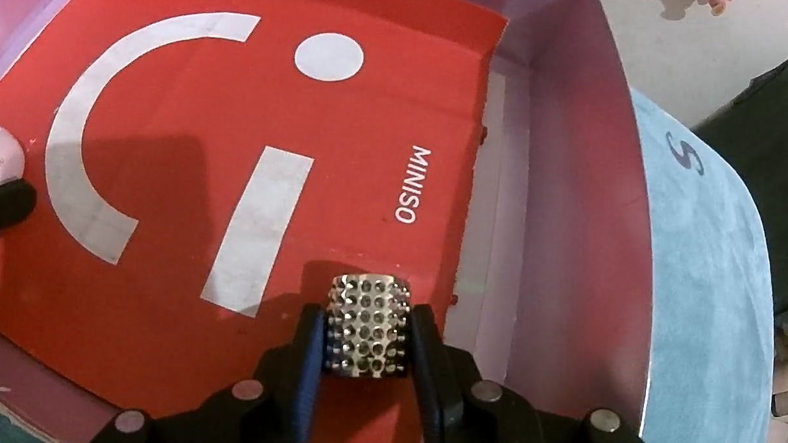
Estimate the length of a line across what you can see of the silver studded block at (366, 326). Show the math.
Actual size ≈ 3.0 cm
Endpoints: (365, 377), (369, 273)
Size in the image = √((369 − 365)² + (377 − 273)²) = 104 px
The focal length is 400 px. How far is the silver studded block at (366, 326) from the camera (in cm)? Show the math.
Depth = focal length × actual size / size in the image = 400 × 3.0 / 104 = 11.5 cm
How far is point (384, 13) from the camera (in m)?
0.185
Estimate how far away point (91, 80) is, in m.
0.153
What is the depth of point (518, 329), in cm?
13.6
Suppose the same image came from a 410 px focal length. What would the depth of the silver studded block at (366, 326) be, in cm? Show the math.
Depth = focal length × actual size / size in the image = 410 × 3.0 / 104 = 11.8 cm
